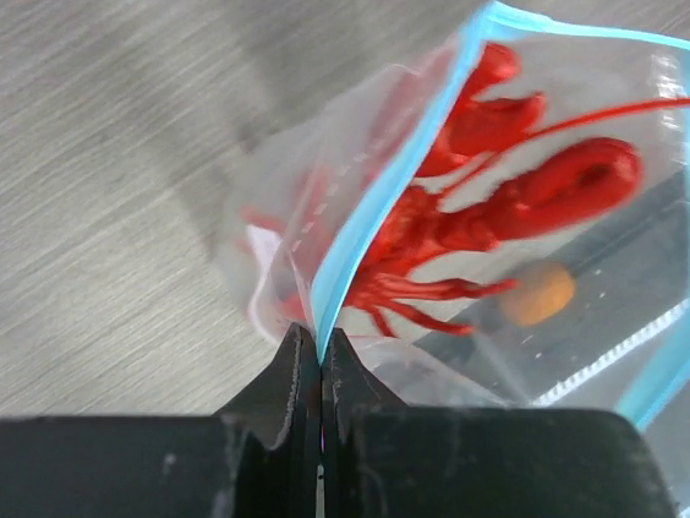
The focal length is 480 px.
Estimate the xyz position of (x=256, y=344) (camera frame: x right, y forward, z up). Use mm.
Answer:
(-72, 387, -70)

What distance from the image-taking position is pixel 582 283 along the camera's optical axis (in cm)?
47.1

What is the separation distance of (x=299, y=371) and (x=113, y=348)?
11.96 inches

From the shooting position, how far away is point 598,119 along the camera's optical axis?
427mm

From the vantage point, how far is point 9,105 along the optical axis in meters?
0.28

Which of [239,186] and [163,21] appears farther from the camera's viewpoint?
[239,186]

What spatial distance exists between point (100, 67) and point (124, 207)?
0.09 metres

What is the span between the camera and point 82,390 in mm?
355

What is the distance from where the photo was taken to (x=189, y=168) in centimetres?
32.6

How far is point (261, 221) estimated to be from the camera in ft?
1.16

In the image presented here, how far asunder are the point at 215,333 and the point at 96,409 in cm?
11.1

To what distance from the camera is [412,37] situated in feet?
1.12

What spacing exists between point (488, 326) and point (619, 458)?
440 mm

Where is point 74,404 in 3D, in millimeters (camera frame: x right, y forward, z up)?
(-208, 357, -112)

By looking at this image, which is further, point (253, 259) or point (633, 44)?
point (633, 44)

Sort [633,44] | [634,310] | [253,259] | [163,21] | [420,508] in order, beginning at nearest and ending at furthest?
1. [420,508]
2. [163,21]
3. [253,259]
4. [633,44]
5. [634,310]

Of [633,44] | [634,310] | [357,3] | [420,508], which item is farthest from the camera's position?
[634,310]

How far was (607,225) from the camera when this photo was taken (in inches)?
18.10

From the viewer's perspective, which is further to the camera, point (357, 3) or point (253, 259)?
point (253, 259)

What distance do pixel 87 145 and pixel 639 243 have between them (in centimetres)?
48.7

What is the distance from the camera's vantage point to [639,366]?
1.763 ft

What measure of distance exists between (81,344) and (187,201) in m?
0.13

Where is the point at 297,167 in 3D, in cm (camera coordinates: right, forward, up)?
(-3.4, 34.8, 6.6)
